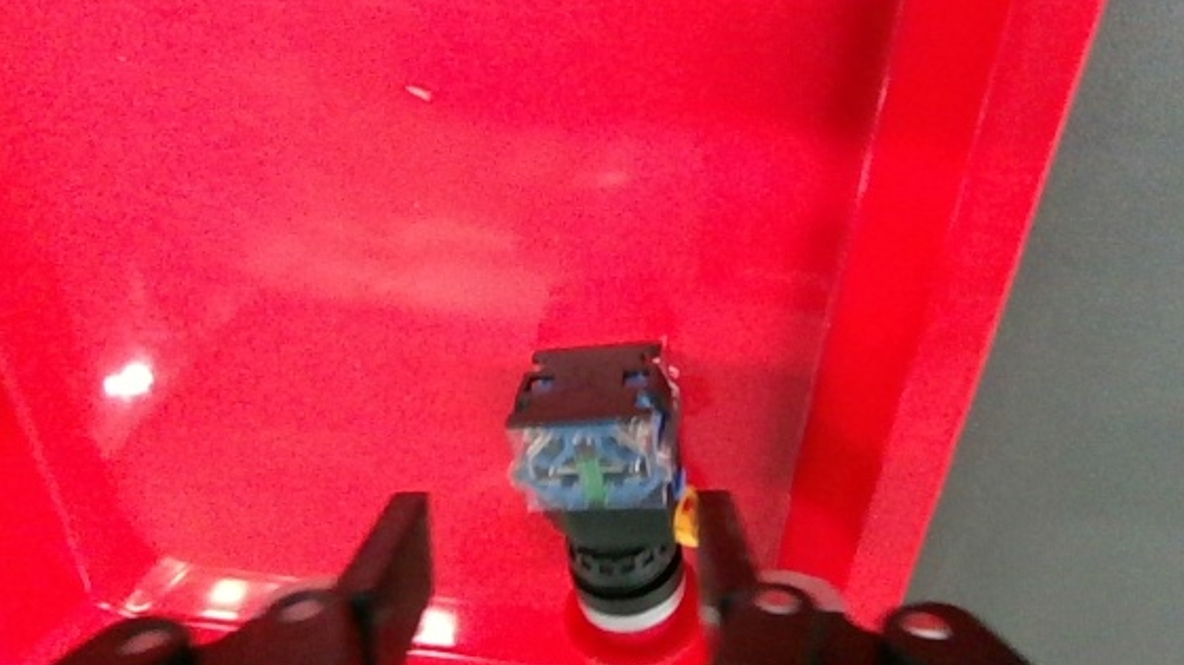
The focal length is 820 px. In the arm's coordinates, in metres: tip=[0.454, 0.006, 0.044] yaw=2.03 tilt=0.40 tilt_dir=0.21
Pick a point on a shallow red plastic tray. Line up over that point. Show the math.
Shallow red plastic tray: at (380, 70)
Going straight down, the gripper lands at: (573, 516)
Gap right in the image: about -0.041 m
Gap up in the image: about 0.088 m
Image right, in the arm's axes = (cos(yaw), sin(yaw)) = (cos(2.03), sin(2.03)) = (-0.443, 0.896)
Image up, in the arm's axes = (-sin(yaw), cos(yaw)) = (-0.896, -0.443)
Move = gap right * image right + gap up * image up = -0.041 * (-0.443, 0.896) + 0.088 * (-0.896, -0.443) = (-0.061, -0.076) m
Target = tip + move = (0.454, 0.006) + (-0.061, -0.076) = (0.393, -0.070) m
Length of the move = sqrt((-0.061)^2 + (-0.076)^2) = 0.097 m
Lined up before moving (within 0.02 m)? 0.097 >= 0.02, so no
